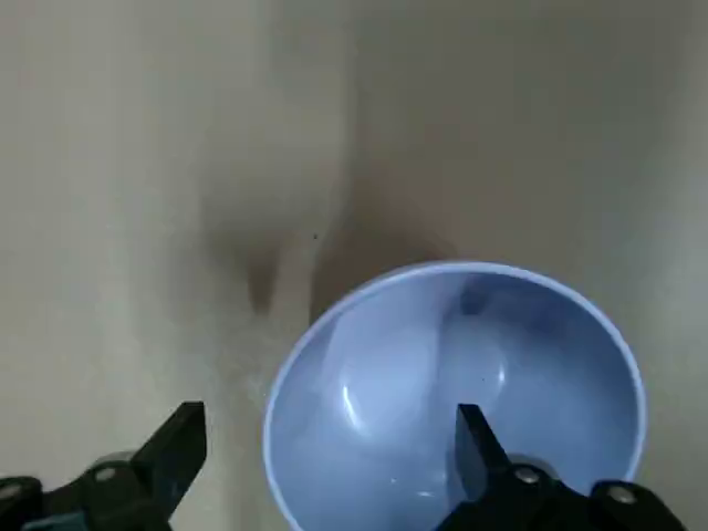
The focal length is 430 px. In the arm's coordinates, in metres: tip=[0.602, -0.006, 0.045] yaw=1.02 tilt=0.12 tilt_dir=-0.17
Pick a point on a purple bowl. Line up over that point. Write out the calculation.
Purple bowl: pixel (377, 353)
Going straight down, the gripper lands at: (334, 373)
Error right in the image: about 0.019 m
Error up in the image: about 0.007 m
Image right, in the arm's axes = (cos(yaw), sin(yaw)) = (cos(1.02), sin(1.02)) = (0.523, 0.852)
Image up, in the arm's axes = (-sin(yaw), cos(yaw)) = (-0.852, 0.523)
Move = error right * image right + error up * image up = 0.019 * (0.523, 0.852) + 0.007 * (-0.852, 0.523) = (0.004, 0.020) m
New position = tip + move = (0.602, -0.006) + (0.004, 0.020) = (0.606, 0.014) m
Length of the move = sqrt(0.004^2 + 0.020^2) = 0.02040 m
Already lined up (within 0.02 m)? 0.02040 >= 0.02, so no
